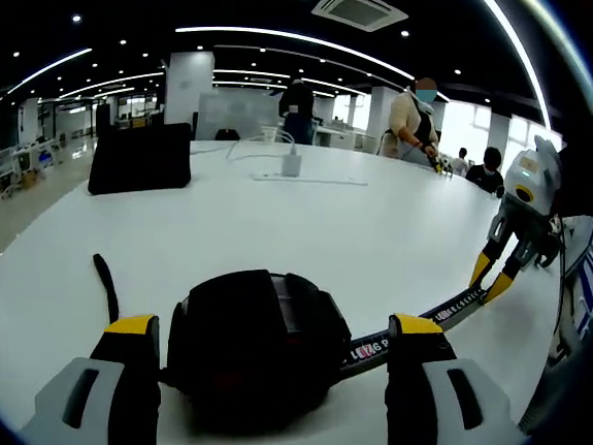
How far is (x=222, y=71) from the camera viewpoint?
188.47 inches

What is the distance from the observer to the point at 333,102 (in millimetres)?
5579

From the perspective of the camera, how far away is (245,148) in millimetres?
858

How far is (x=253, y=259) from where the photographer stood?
23.6cm

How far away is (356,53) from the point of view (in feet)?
10.609

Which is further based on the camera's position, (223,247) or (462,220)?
(462,220)

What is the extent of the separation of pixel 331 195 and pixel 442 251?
25.6 cm

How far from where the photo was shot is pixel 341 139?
3.654m

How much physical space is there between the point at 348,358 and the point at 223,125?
1218 mm

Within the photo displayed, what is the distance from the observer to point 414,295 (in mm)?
212

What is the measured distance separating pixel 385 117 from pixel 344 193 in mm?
6176

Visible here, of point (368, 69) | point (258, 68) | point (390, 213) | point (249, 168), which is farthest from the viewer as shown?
point (258, 68)

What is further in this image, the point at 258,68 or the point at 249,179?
the point at 258,68

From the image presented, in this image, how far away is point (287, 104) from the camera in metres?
2.554

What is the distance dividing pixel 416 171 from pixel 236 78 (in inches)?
238.83

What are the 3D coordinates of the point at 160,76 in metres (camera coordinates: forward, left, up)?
(3.875, 3.433, 3.768)

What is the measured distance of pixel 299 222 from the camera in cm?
32.8

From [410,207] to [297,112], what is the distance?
251.2 cm

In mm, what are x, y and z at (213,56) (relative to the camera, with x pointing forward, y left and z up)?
(3823, 1890, 3975)

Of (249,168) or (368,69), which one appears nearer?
(249,168)

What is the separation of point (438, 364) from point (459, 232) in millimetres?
464

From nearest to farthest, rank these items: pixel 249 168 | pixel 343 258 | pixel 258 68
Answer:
pixel 343 258 → pixel 249 168 → pixel 258 68

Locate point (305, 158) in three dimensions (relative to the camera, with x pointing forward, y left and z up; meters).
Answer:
(0.797, -0.037, 0.240)
